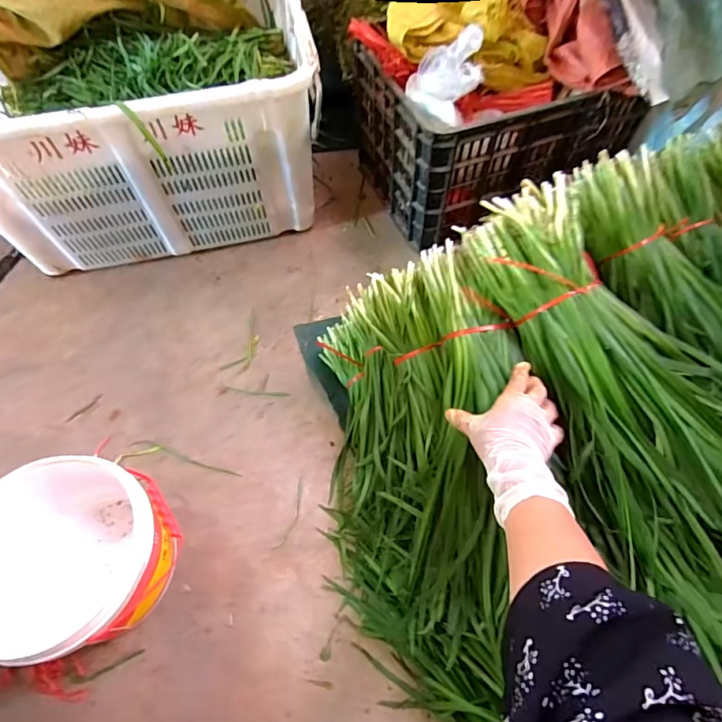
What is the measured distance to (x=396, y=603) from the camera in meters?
0.649

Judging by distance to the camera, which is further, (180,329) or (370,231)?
(370,231)

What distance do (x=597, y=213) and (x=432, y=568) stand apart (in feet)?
1.699

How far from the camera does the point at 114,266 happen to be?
105.1 centimetres

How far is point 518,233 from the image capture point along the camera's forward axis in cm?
54.1

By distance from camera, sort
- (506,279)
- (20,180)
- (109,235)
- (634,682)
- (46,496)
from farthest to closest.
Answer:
(109,235) → (20,180) → (46,496) → (506,279) → (634,682)

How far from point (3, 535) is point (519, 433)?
2.245 ft

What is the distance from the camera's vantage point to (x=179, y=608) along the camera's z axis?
0.692 metres

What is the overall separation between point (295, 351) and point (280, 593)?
425 mm

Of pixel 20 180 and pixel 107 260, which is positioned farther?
pixel 107 260

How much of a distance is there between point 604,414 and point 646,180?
1.137 ft

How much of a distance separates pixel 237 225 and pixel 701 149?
855 mm

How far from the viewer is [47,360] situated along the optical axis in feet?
3.043

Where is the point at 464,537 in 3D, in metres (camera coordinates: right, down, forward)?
(0.125, 0.213, 0.564)

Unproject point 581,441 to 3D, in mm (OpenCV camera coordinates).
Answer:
(246, 89, 521)

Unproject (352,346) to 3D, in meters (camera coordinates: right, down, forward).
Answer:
(-0.014, -0.025, 0.803)

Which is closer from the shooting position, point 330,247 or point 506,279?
point 506,279

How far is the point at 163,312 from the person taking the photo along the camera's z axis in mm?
982

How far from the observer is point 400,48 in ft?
2.610

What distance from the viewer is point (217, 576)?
2.349 feet

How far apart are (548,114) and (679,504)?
2.194 feet

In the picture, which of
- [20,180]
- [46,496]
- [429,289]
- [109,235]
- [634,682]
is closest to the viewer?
[634,682]

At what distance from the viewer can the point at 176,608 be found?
2.273 feet
